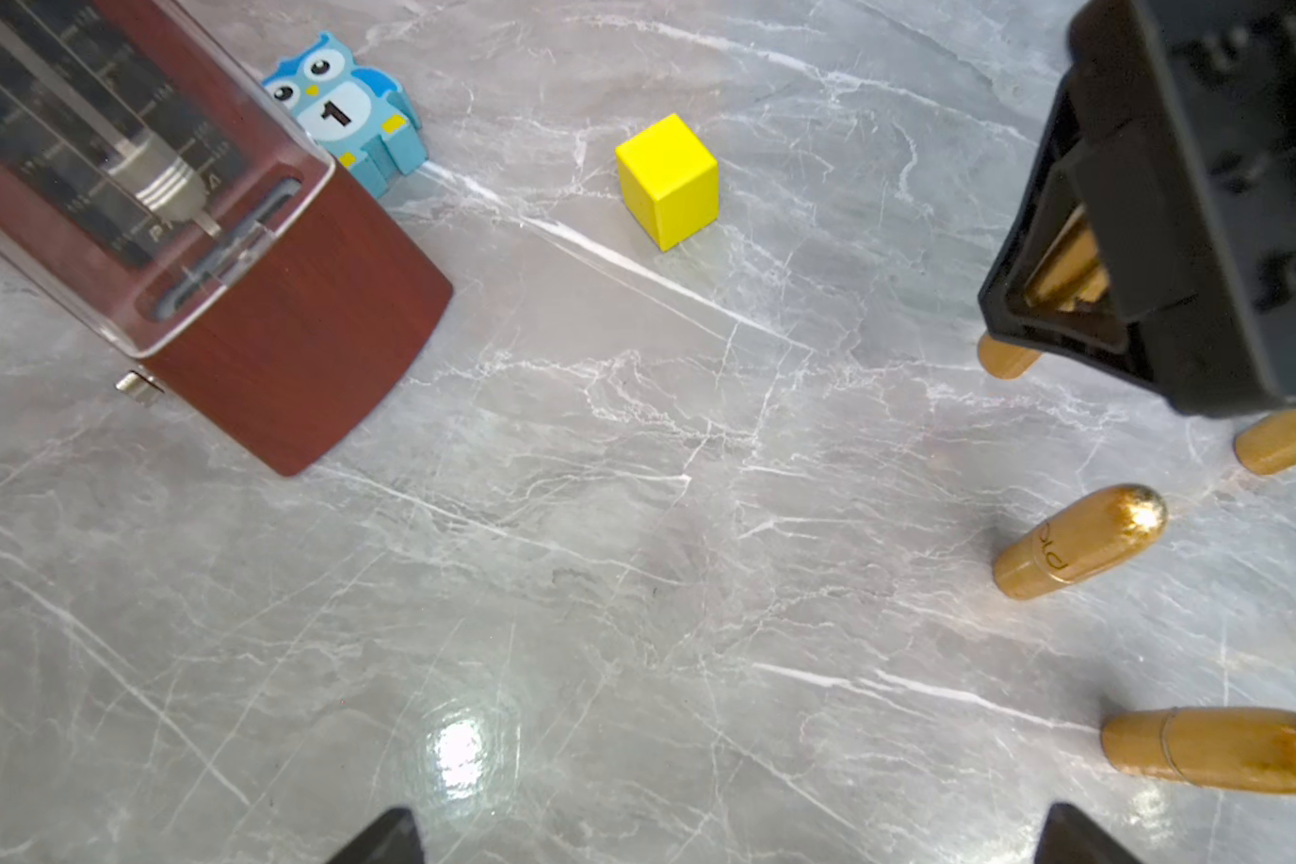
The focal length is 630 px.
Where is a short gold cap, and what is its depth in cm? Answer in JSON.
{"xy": [1234, 748], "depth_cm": 15.4}
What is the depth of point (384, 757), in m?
0.202
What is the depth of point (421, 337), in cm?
24.6
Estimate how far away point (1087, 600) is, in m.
0.219
